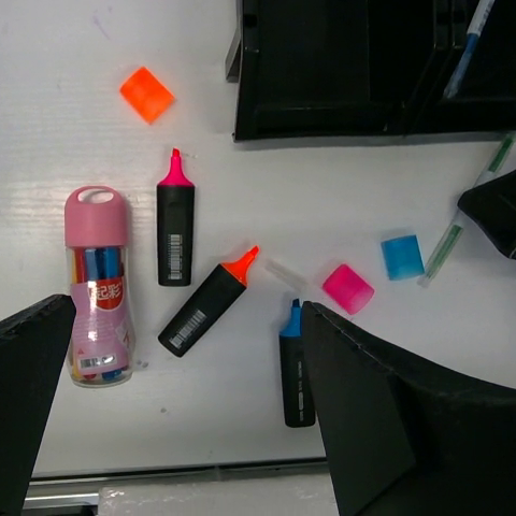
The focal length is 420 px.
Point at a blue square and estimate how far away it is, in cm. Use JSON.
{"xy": [400, 252], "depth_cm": 31.7}
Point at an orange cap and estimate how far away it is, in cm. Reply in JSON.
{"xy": [142, 90], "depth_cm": 29.7}
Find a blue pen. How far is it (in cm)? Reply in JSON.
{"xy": [482, 15], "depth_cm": 29.4}
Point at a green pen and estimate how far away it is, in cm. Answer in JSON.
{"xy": [443, 249], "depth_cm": 32.9}
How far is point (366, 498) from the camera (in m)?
0.09
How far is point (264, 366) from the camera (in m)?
0.33
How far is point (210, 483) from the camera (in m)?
0.33
